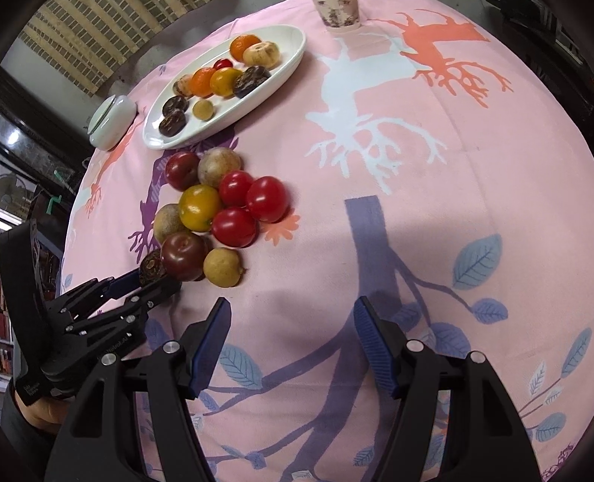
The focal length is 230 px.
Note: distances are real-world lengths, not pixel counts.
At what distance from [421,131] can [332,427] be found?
22.2 centimetres

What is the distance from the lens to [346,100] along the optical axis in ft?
0.590

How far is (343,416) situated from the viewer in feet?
0.380

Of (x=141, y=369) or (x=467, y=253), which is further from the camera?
(x=467, y=253)

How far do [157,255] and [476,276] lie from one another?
25.0 centimetres

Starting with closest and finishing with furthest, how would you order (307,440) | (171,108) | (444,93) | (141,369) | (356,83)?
1. (141,369)
2. (307,440)
3. (444,93)
4. (356,83)
5. (171,108)

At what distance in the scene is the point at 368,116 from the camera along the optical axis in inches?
6.58

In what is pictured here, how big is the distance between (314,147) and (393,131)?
0.066 meters

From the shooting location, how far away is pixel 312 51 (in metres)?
0.222

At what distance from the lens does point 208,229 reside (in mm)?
173

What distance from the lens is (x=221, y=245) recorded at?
0.598 ft

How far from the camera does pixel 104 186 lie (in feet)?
1.062

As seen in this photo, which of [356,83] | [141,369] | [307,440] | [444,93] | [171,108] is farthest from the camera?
[171,108]

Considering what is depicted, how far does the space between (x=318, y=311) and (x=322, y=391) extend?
0.055 meters

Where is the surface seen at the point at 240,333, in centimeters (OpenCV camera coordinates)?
(-4.2, 6.8, 15.7)

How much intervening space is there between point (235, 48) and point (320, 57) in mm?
117

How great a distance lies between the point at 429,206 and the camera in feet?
0.441

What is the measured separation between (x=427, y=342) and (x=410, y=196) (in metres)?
0.095

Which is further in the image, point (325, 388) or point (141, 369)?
point (325, 388)

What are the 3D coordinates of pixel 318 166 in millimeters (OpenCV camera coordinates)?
(17, -57, 172)

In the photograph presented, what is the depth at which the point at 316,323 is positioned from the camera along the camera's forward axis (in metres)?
0.142

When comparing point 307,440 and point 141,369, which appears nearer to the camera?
point 141,369

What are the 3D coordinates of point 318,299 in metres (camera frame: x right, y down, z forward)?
(0.014, 0.038, 0.146)
